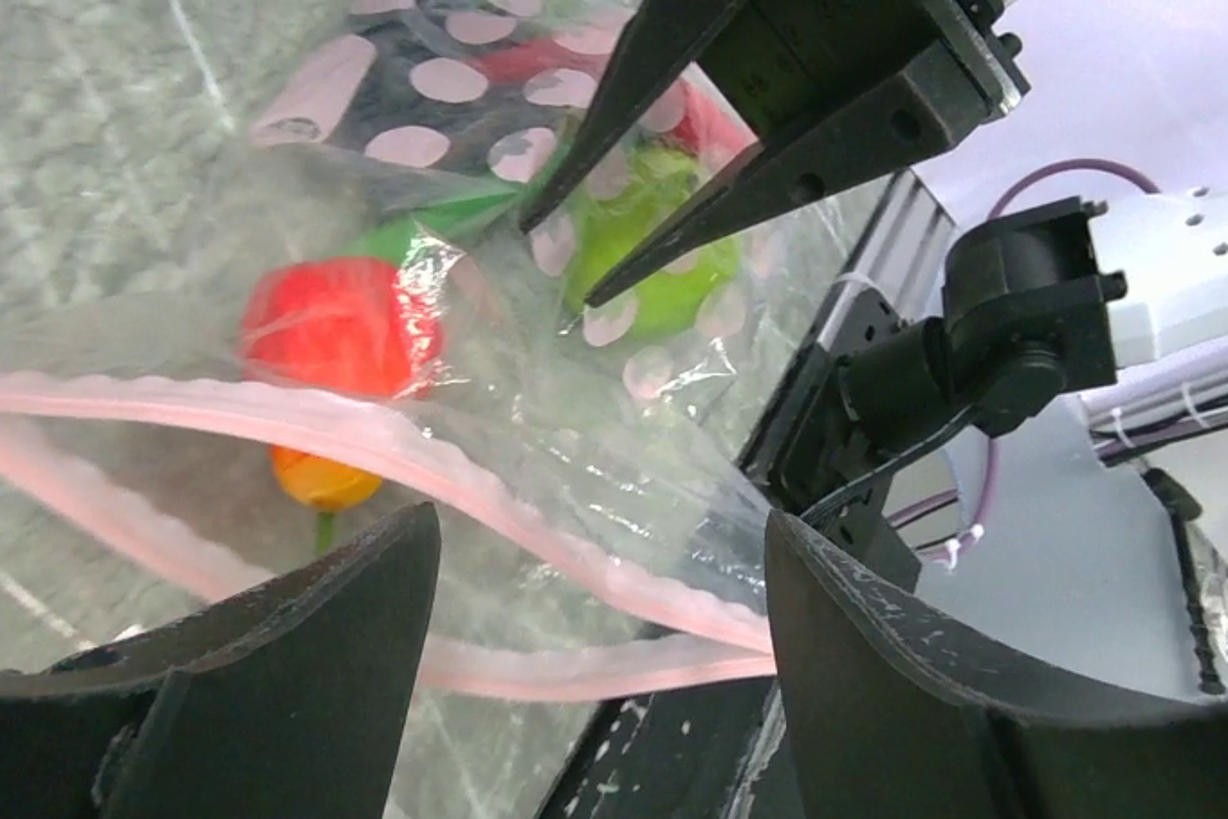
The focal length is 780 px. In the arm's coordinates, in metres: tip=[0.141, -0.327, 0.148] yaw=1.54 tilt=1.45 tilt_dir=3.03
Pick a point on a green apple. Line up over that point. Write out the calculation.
Green apple: at (615, 220)
Going straight down, the gripper lands at: (356, 664)
Error right in the picture ≈ 0.046 m
Error up in the picture ≈ 0.165 m
Picture right, in the arm's axes = (cos(yaw), sin(yaw)) = (cos(1.54), sin(1.54)) = (0.031, 1.000)
Picture up, in the arm's axes = (-sin(yaw), cos(yaw)) = (-1.000, 0.031)
Move = error right * picture right + error up * picture up = 0.046 * (0.031, 1.000) + 0.165 * (-1.000, 0.031) = (-0.164, 0.051) m
Goal = tip + move = (0.141, -0.327) + (-0.164, 0.051) = (-0.023, -0.276) m
Distance to move = sqrt((-0.164)^2 + 0.051^2) = 0.172 m
Lined up to begin with (within 0.02 m)? 0.172 >= 0.02, so no
